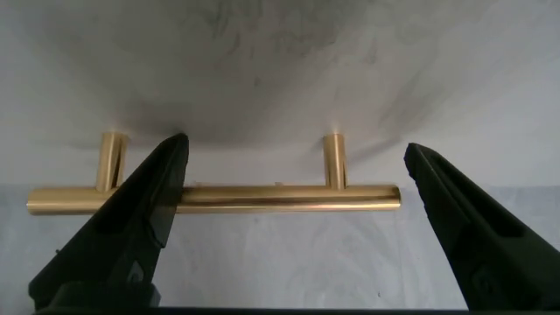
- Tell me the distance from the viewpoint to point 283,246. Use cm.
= 48.6
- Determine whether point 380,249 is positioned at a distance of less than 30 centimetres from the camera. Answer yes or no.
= No.
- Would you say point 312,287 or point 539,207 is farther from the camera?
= point 539,207
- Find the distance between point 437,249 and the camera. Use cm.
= 50.5
